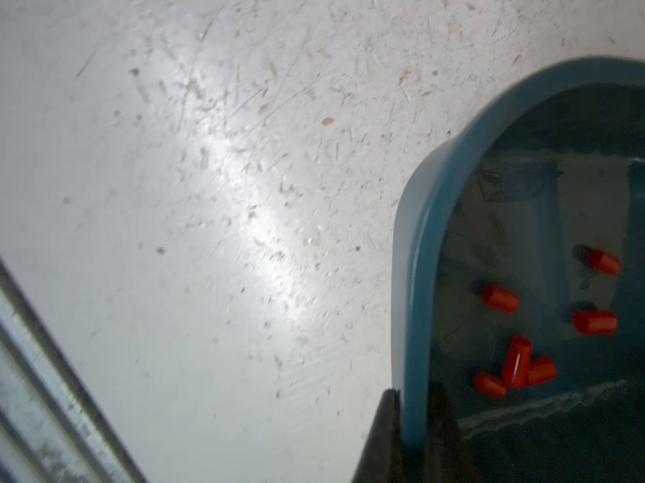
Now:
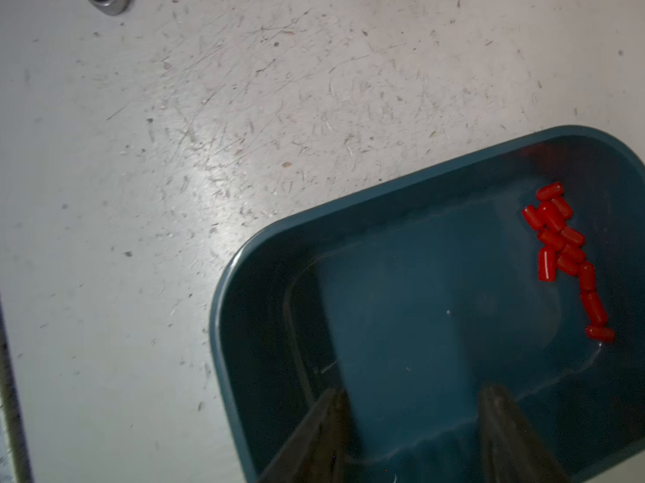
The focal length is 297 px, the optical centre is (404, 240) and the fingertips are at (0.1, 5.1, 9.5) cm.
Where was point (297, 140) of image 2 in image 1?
[337, 85]
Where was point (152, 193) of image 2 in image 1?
[167, 175]
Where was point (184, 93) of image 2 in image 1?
[170, 24]
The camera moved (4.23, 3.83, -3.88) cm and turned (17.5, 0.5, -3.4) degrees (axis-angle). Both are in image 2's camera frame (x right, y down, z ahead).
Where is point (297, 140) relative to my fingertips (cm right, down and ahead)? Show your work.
Same point in image 1: (337, 85)
Lens distortion: small
Corrected for the turn = (337, 85) rotated by (-17.5, -0.5, 3.4) degrees = (347, 184)
Disparity in x = 347 − 297 = 50 px
Pixels from centre = 347 − 404 = -57 px
Depth = (focal length × move right − pixels from centre × move ahead) ÷ disparity = (297 × 4.23 − (-57) × (-3.88)) ÷ 50 = (1256.31 − 221.16) ÷ 50 = 1035.15 ÷ 50 = 20.7 cm
Right of the camera ≈ -7.5 cm
Down from the camera ≈ -6.5 cm
Offset = (right, down, depth) − fingertips = (-7.5, -6.5, 20.7) − (0.1, 5.1, 9.5) = (-7.6, -11.6, 11.2) cm
If I closed now, would that point be between the fingertips? no
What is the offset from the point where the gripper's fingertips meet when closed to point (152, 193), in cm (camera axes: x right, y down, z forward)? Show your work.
Same point in image 1: (167, 175)
Lens distortion: small
Corrected for the turn = (167, 175) rotated by (-17.5, -0.5, 3.4) degrees = (171, 253)
Disparity in y = 253 − 193 = 60 px
Pixels from centre = 253 − 240 = 13 px
Depth = (focal length × move down − pixels from centre × move ahead) ÷ disparity = (297 × 3.83 − 13 × (-3.88)) ÷ 60 = (1137.51 − (-50.44)) ÷ 60 = 1187.95 ÷ 60 = 19.8 cm
Right of the camera ≈ -16.8 cm
Down from the camera ≈ -2.9 cm
Offset = (right, down, depth) − fingertips = (-16.8, -2.9, 19.8) − (0.1, 5.1, 9.5) = (-16.9, -8.0, 10.3) cm
If I closed now, would that point be between the fingertips? no
